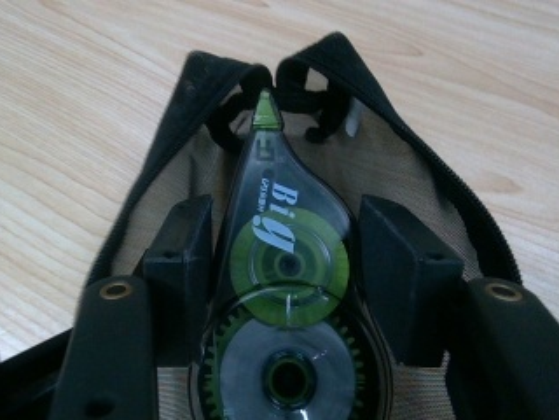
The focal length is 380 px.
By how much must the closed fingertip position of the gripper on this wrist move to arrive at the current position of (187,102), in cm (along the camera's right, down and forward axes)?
(-3.0, -4.3, 1.3)

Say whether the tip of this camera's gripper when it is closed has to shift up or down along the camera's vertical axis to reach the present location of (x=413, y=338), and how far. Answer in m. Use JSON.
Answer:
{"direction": "down", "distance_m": 0.019}

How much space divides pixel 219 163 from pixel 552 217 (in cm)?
15.8

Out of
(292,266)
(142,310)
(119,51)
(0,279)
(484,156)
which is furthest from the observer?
(119,51)

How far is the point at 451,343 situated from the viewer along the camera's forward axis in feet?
0.24

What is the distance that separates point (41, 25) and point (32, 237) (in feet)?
0.49

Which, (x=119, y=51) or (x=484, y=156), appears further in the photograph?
(x=119, y=51)

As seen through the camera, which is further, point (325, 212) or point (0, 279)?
point (0, 279)

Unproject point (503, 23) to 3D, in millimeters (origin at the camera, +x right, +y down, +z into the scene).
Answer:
(132, -110, 234)

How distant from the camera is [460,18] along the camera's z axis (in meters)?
0.24

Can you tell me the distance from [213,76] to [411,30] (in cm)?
15.4

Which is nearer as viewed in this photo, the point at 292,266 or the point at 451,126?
the point at 292,266

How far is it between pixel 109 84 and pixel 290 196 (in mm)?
174

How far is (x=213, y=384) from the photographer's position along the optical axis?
8.0 centimetres

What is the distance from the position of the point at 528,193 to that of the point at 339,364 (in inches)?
6.12

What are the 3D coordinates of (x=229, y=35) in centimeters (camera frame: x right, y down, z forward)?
(-3.1, -10.6, 22.9)

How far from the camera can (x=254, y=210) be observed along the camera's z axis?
0.09 m

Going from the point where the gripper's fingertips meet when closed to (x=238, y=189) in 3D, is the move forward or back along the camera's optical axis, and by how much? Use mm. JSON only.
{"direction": "back", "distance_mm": 23}

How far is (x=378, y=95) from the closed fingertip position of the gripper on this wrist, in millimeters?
57

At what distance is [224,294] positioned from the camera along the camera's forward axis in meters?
0.08

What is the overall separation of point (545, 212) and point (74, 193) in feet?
0.74

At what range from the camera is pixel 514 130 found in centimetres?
20.3

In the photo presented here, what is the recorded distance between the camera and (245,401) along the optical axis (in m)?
0.08

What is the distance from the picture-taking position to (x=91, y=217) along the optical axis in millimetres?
179

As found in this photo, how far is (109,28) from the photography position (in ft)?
0.76

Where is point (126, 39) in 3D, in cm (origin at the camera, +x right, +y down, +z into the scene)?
(-9.5, -10.6, 22.7)

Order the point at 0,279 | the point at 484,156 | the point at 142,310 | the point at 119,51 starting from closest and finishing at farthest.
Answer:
the point at 142,310 < the point at 0,279 < the point at 484,156 < the point at 119,51
